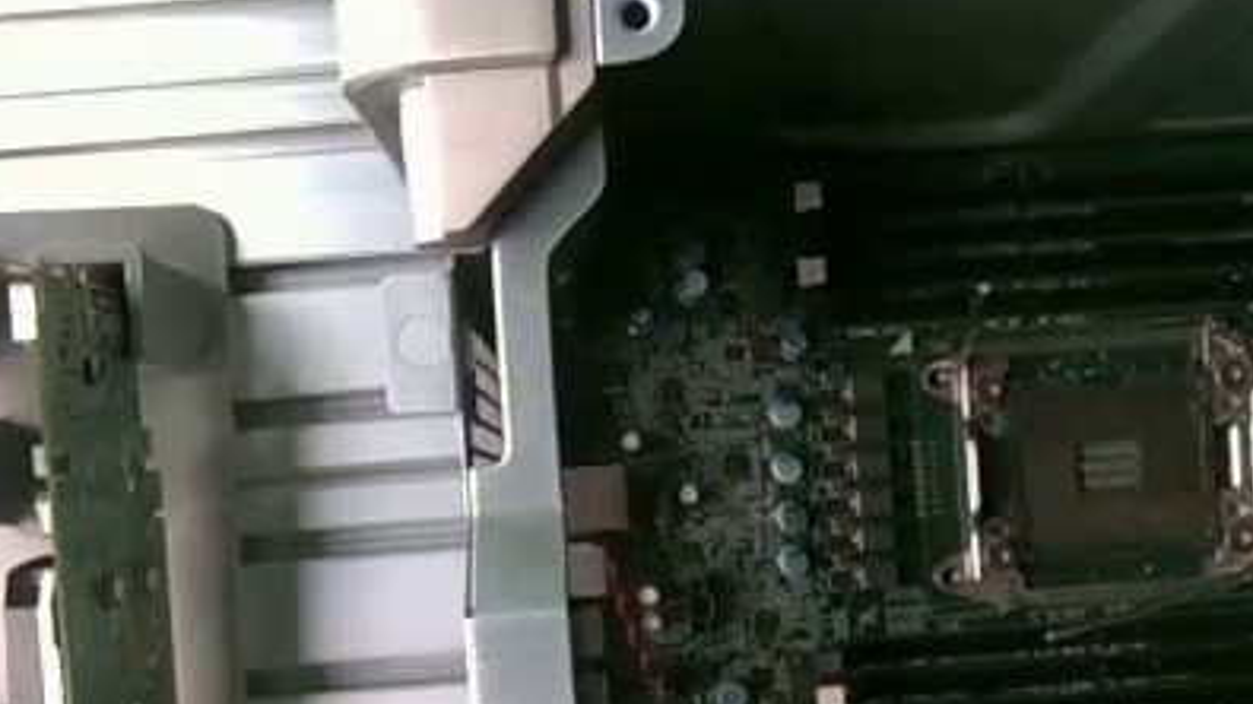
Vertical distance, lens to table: 369 mm
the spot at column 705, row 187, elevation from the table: 17 mm
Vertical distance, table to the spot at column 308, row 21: 0 mm
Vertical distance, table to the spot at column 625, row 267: 17 mm
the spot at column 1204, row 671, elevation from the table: 17 mm
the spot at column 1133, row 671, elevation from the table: 18 mm
